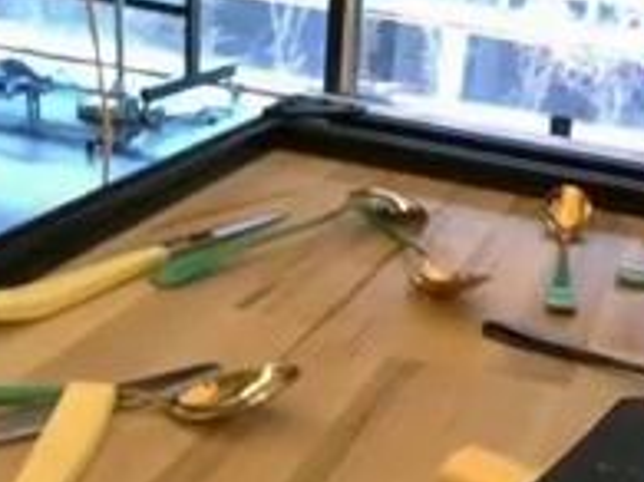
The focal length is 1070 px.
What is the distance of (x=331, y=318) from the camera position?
56.5 centimetres

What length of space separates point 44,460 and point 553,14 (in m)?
3.183

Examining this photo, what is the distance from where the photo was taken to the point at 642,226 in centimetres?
71.7

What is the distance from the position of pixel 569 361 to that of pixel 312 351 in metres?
0.128

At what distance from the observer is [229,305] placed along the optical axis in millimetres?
572

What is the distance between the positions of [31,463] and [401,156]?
0.438 meters

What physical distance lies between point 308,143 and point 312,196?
10.2cm

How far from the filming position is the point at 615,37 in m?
3.332

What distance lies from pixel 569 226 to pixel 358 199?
0.459ft

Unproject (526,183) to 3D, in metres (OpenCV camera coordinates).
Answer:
(0.148, -0.042, 0.767)

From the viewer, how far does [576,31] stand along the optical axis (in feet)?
11.065

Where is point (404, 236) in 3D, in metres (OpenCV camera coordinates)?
(0.053, -0.003, 0.674)

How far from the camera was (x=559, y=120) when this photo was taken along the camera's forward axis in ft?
11.356

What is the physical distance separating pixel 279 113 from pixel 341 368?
1.203 feet

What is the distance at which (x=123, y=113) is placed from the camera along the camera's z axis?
3625 mm

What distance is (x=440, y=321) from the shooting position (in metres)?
0.568

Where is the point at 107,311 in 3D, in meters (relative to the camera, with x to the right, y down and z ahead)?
(-0.099, 0.035, 0.559)

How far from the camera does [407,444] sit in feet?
1.491
